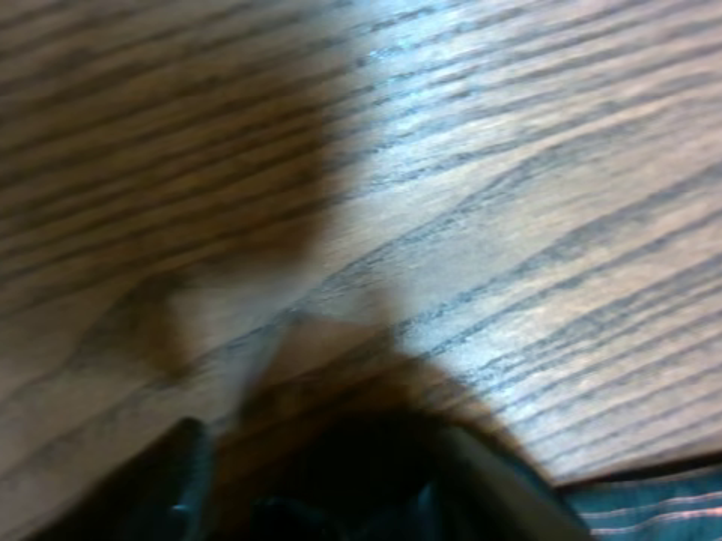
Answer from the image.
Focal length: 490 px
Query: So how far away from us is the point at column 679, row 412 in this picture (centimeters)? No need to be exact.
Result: about 13 cm
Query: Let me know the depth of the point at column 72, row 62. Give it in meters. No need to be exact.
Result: about 0.08 m
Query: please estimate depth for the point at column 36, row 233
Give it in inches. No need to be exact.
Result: about 3 in
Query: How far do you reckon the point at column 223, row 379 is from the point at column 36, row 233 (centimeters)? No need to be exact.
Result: about 5 cm
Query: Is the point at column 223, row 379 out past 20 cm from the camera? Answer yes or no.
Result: no
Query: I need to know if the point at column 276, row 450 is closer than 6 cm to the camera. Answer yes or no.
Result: no
